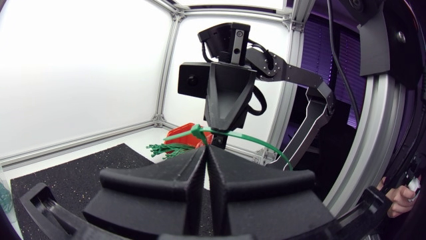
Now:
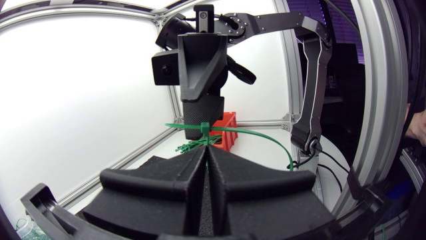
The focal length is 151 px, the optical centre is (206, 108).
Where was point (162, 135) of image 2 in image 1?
[135, 126]
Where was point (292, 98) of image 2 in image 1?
[272, 136]
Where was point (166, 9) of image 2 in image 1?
[189, 7]
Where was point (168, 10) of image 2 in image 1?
[190, 9]
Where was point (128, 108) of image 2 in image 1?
[116, 89]
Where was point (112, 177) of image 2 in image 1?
on the gripper
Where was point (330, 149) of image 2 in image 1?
hidden
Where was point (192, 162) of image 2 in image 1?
on the gripper
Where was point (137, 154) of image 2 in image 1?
[108, 136]
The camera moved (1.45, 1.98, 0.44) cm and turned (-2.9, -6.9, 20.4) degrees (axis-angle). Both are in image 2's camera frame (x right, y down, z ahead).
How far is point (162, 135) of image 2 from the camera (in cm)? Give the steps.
Same point in image 1: (135, 126)
Lens distortion: too large to triangulate
Depth ≈ 85.8 cm
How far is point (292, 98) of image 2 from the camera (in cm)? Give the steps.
Same point in image 1: (272, 136)
Lens distortion: too large to triangulate
Depth ≈ 64.9 cm
